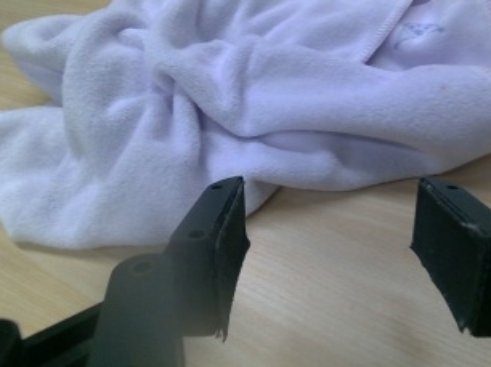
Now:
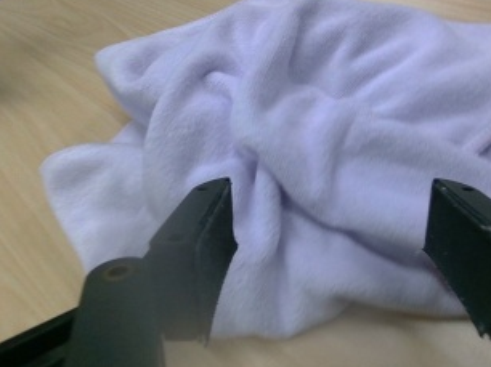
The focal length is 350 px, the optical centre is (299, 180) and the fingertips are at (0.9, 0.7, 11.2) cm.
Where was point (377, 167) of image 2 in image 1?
[277, 82]
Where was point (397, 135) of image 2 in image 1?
[288, 52]
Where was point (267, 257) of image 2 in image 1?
[189, 160]
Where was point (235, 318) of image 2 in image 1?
[165, 218]
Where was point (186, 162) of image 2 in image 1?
[107, 96]
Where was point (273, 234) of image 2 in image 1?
[193, 143]
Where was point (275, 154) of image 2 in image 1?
[186, 74]
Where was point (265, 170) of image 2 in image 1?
[181, 94]
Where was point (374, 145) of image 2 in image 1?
[271, 63]
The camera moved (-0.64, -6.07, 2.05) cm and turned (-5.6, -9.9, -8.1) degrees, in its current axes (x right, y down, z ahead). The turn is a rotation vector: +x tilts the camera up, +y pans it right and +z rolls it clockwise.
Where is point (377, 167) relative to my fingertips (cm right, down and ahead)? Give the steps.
Same point in image 1: (277, 82)
Lens distortion: small
With the camera's turn undone = (277, 82) rotated by (5.6, 9.9, 8.1) degrees = (355, 45)
Shift in y = 45 − 167 = -122 px
Pixels from centre = 45 − 180 = -135 px
Depth = (focal length × move down − pixels from centre × move ahead) / shift = (350 × (-6.07) − (-135) × 2.05) / (-122) = (-2124.5 − (-276.75)) / (-122) = -1847.75 / (-122) = 15.1 cm
Right of the camera = (x − centre x) × depth / focal length = (377 − 299) × 15.1 / 350 = 3.4 cm
Down from the camera = (y − centre y) × depth / focal length = (167 − 180) × 15.1 / 350 = -0.6 cm
From the fingertips = (right, down, depth) − fingertips = (3.4, -0.6, 15.1) − (0.9, 0.7, 11.2) = (2.5, -1.3, 3.9) cm
Is that point where the fingertips would close? no
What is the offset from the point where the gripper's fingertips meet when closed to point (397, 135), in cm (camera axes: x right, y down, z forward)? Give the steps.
Same point in image 1: (288, 52)
Lens distortion: small
With the camera's turn undone = (288, 52) rotated by (5.6, 9.9, 8.1) degrees = (371, 14)
Shift in y = 14 − 135 = -121 px
Pixels from centre = 14 − 180 = -166 px
Depth = (focal length × move down − pixels from centre × move ahead) / shift = (350 × (-6.07) − (-166) × 2.05) / (-121) = (-2124.5 − (-340.3)) / (-121) = -1784.2 / (-121) = 14.7 cm
Right of the camera = (x − centre x) × depth / focal length = (397 − 299) × 14.7 / 350 = 4.1 cm
Down from the camera = (y − centre y) × depth / focal length = (135 − 180) × 14.7 / 350 = -1.9 cm
From the fingertips = (right, down, depth) − fingertips = (4.1, -1.9, 14.7) − (0.9, 0.7, 11.2) = (3.2, -2.6, 3.5) cm
Is that point where the fingertips would close? no
